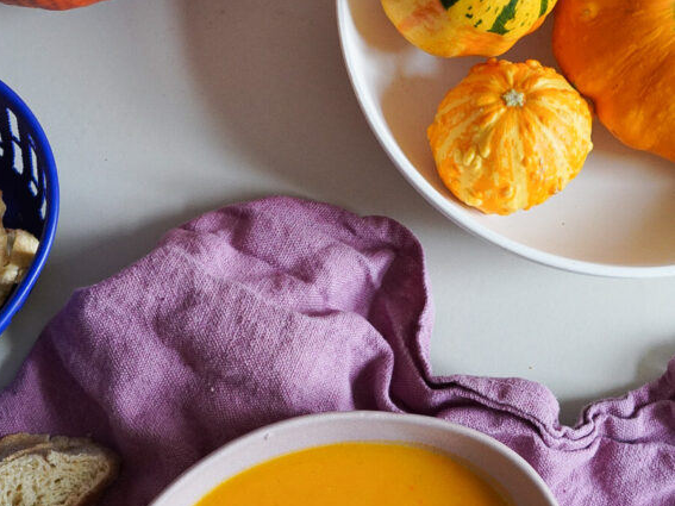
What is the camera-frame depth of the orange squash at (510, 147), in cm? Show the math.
Edges: (427, 134), (592, 133)
Real size across the view ≈ 6.6 cm
Size in pixels = √((592 - 427)² + (134 - 133)²) = 165 px
Focal length ≈ 2000 px
Depth = focal length × real size / size in pixels = 2000 × 6.6 / 165 = 80.0 cm
